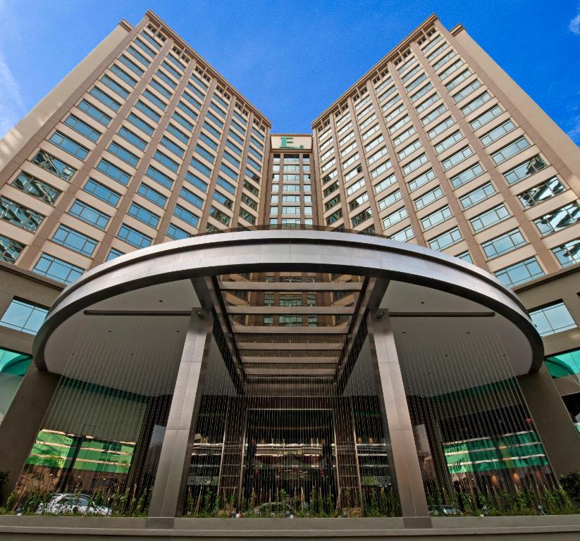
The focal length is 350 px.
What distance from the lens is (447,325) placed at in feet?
51.1

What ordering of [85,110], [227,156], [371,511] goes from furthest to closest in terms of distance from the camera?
[227,156] > [85,110] > [371,511]

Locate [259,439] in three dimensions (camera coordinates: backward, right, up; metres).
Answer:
(-20.53, -1.80, -10.04)

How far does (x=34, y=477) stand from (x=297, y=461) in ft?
43.1

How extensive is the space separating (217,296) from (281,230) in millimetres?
3765

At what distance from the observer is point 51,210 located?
2244 centimetres

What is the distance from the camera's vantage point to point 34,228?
2117 cm

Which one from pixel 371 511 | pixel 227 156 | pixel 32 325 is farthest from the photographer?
pixel 227 156

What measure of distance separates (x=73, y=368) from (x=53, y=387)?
1405mm

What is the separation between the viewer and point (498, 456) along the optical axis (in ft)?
61.1

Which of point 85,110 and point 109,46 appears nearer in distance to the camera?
point 85,110

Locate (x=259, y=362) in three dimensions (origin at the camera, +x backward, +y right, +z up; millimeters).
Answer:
(-18281, -1605, -4870)

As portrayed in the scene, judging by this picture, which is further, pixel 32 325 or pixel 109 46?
pixel 109 46

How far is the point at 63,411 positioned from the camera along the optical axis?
18281 mm

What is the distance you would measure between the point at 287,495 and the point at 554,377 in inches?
588

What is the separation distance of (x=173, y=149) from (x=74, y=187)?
12.2m

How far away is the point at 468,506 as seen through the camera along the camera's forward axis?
10641 millimetres

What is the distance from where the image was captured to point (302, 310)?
1554cm

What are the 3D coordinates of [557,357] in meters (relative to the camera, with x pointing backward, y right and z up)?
(-17.86, 13.82, -4.50)

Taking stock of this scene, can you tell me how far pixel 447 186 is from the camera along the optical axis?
95.1ft

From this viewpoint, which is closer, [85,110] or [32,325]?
[32,325]

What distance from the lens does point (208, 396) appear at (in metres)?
21.0

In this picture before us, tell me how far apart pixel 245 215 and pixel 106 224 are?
16.4 m
